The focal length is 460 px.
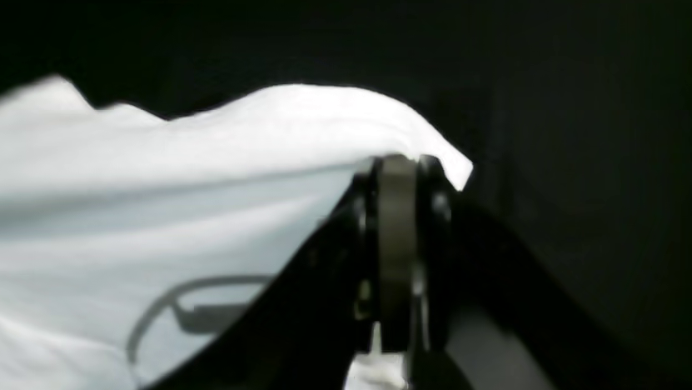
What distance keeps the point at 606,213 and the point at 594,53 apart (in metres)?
0.116

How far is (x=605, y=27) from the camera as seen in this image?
308 mm

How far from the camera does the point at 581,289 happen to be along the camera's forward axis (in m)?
0.271

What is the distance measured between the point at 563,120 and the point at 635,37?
3.58 inches

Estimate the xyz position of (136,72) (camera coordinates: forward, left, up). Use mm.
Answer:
(299, 126, 75)

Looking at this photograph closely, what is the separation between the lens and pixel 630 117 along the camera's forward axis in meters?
0.294

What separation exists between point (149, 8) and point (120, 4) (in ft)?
0.058

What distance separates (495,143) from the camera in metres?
0.290

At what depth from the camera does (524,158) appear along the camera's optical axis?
288 millimetres

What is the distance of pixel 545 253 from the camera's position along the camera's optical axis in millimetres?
276

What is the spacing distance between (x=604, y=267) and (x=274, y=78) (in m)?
0.243

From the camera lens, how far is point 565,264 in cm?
27.4

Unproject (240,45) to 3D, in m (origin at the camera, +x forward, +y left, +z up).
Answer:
(0.303, 0.065, 0.095)

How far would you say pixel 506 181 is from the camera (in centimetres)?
28.5

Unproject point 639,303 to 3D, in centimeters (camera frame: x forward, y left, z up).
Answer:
(27.0, -18.9, -7.0)

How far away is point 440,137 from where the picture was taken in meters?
0.288

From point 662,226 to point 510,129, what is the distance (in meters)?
0.122

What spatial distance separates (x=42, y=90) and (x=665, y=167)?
15.69 inches
